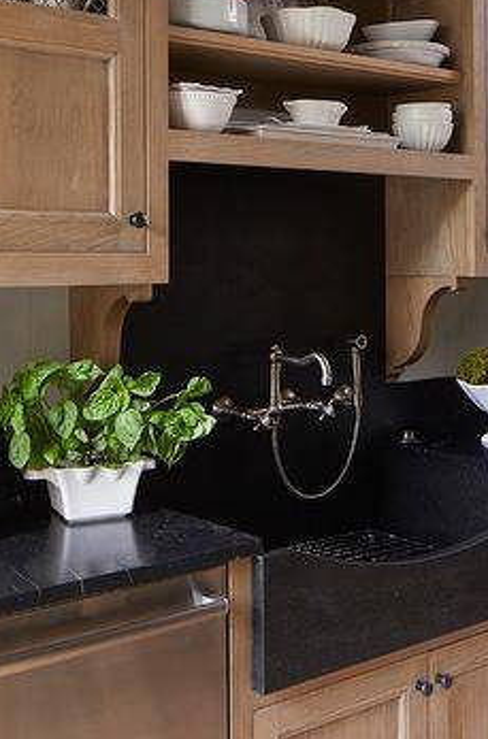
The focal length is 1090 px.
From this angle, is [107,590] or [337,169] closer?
[107,590]

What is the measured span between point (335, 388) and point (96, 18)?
3.75 feet

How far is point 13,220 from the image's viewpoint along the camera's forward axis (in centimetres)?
177

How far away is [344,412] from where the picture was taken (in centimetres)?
268

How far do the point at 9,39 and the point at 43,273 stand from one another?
386 millimetres

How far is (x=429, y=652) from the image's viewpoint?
2.18m

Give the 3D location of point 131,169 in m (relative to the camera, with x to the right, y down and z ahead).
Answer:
(-0.20, -0.35, 1.90)

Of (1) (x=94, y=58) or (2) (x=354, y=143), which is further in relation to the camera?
(2) (x=354, y=143)

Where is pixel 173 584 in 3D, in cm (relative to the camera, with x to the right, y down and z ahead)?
(-11, 34, 182)

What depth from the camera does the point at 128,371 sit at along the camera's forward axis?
7.45ft

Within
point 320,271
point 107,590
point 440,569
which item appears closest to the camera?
point 107,590

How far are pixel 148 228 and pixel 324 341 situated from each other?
0.78m

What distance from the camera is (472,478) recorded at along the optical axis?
8.42ft

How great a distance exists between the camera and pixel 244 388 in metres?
2.46

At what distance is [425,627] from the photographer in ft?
7.01

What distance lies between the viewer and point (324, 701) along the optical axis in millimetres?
2026

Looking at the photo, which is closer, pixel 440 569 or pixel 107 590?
pixel 107 590

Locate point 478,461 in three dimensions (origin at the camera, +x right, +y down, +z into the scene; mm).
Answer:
(549, 212, 2563)

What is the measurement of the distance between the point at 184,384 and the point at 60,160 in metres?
0.68

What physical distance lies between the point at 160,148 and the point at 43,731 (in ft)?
3.18

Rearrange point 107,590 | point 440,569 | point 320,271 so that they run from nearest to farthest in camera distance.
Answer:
point 107,590 < point 440,569 < point 320,271

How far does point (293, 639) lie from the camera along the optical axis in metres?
1.94

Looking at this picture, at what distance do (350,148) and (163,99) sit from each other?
0.48 m
